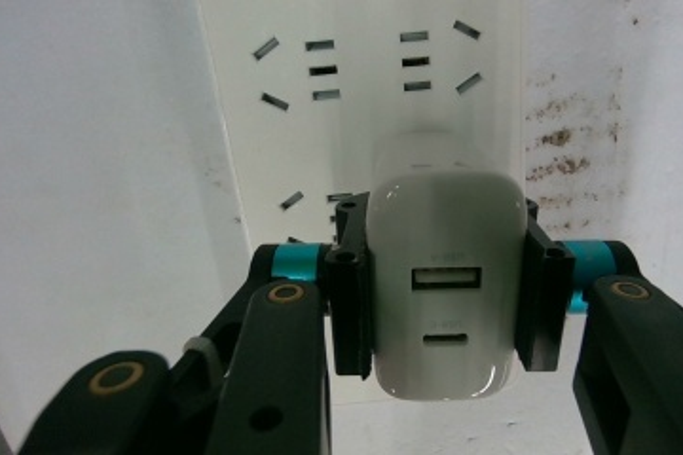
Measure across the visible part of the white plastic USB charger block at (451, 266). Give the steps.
True span ≈ 3.0 cm
Edges: (374, 266), (520, 266)
Apparent span = 520 - 374 = 146 px
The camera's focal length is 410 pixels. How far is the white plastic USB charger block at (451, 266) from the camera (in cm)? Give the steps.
Distance from the camera = focal length · true span / apparent span = 410 · 3.0 / 146 = 8.4 cm
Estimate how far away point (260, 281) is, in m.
0.085
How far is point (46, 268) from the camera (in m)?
0.155
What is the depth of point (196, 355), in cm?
6.6
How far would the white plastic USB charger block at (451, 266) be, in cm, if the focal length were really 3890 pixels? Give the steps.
Distance from the camera = focal length · true span / apparent span = 3890 · 3.0 / 146 = 79.9 cm
